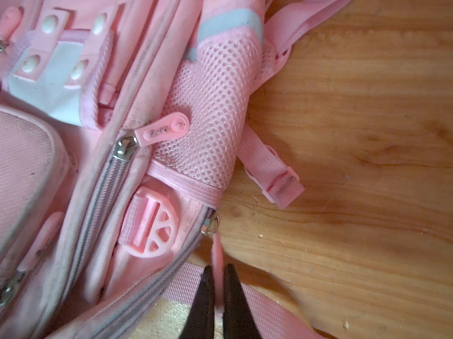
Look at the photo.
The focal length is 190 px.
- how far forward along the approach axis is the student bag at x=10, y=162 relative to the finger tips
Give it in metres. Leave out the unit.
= 0.035
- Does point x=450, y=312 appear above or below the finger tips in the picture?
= below
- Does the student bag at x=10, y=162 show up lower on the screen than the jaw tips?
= no
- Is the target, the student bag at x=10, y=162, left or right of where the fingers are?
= left
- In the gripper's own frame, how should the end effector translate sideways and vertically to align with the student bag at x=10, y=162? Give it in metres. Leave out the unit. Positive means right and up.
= [-0.113, 0.040]
